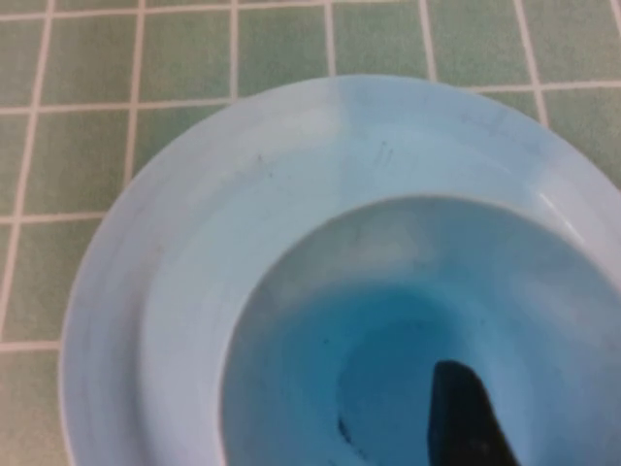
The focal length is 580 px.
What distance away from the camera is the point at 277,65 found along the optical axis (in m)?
0.22

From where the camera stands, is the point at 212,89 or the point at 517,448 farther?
the point at 212,89

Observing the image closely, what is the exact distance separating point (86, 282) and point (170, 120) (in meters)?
0.07

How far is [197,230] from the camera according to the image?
0.19 m

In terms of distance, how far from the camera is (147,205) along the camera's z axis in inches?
7.38

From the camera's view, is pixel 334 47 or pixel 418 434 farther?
pixel 334 47

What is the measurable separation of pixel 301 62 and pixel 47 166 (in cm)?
9.9

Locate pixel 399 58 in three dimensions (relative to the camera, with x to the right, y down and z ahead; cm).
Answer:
(3.6, -6.8, 21.9)

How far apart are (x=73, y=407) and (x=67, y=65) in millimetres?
131

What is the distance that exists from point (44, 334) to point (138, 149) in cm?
7.0

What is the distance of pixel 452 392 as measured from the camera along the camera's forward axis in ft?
0.32

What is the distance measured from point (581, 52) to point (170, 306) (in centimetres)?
17.5

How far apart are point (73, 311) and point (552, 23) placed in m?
0.20

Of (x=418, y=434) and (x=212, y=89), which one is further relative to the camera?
(x=212, y=89)

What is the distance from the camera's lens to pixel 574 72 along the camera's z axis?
0.22 m

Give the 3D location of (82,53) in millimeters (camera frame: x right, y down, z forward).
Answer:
(-84, -72, 227)

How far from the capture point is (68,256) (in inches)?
7.76

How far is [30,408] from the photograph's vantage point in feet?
0.59

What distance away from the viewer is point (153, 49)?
0.741ft

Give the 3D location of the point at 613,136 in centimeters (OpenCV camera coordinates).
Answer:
(10.8, -3.6, 20.5)

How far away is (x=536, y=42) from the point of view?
222mm
